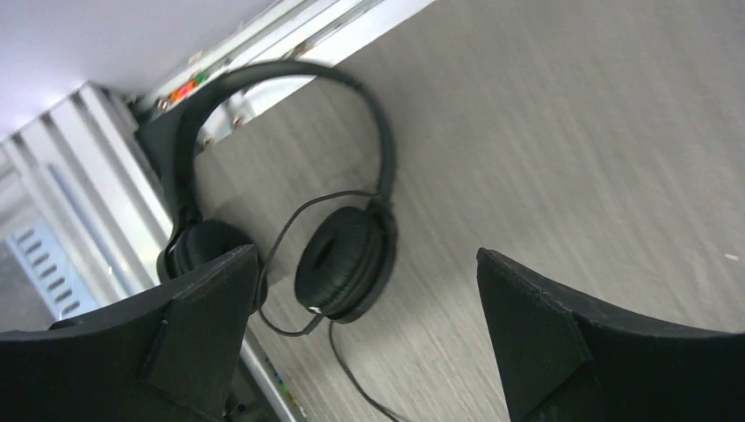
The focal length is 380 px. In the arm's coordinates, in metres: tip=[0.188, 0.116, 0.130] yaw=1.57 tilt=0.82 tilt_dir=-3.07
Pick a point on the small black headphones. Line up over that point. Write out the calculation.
Small black headphones: pixel (345, 265)
Where the gripper would land: (376, 239)
Offset right in the picture ≈ -0.016 m
Offset up in the picture ≈ -0.013 m
Picture right, in the arm's axes = (cos(yaw), sin(yaw)) = (cos(1.57), sin(1.57)) = (0.001, 1.000)
Picture up, in the arm's axes = (-sin(yaw), cos(yaw)) = (-1.000, 0.001)
Move = offset right × picture right + offset up × picture up = -0.016 × (0.001, 1.000) + (-0.013) × (-1.000, 0.001) = (0.013, -0.016) m
Target = tip + move = (0.188, 0.116) + (0.013, -0.016) = (0.201, 0.100) m
Distance to move = √(0.013² + (-0.016)²) = 0.021 m
Already lined up (within 0.02 m)? 0.021 ≥ 0.02, so no
